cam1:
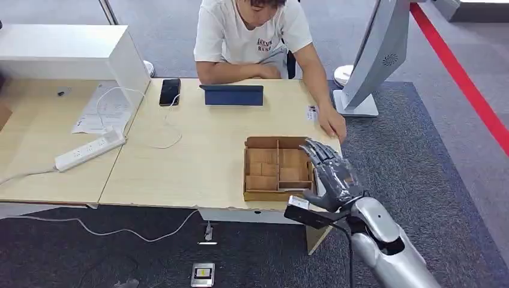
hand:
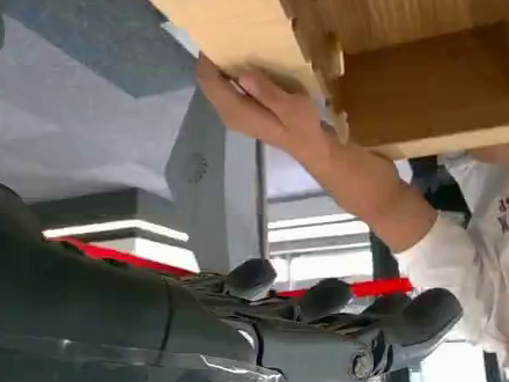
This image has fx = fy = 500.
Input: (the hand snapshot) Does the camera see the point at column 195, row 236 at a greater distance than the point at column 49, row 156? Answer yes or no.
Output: No
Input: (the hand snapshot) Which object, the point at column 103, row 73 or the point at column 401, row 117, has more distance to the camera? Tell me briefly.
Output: The point at column 103, row 73 is the farther one.
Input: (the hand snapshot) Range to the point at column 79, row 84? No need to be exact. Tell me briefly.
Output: I'd estimate 201 centimetres.
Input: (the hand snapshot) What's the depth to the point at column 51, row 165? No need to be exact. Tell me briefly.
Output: Roughly 284 centimetres from the viewpoint.
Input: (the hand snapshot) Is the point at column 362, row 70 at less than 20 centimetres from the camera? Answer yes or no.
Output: No
